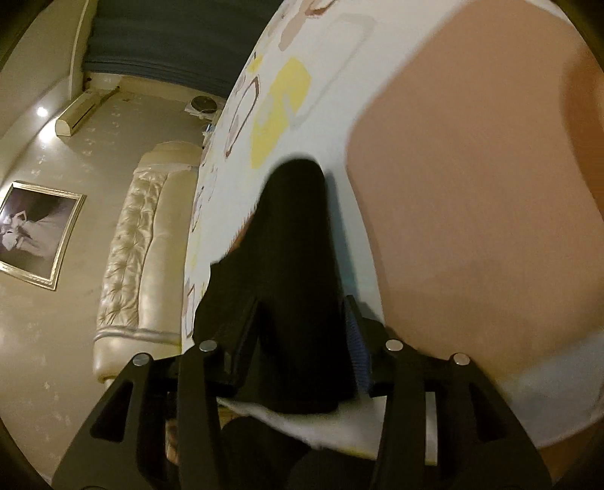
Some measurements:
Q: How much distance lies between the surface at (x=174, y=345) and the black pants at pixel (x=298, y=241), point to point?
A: 121.9 centimeters
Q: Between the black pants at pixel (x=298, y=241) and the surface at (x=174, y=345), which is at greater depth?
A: The surface at (x=174, y=345)
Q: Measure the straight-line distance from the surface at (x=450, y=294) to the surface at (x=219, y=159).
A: 84.8 centimeters
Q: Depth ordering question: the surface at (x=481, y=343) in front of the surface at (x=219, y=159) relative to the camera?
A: Yes
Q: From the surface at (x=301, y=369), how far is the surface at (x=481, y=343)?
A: 8.5 centimeters
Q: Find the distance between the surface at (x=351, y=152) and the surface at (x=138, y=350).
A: 132.1 centimeters
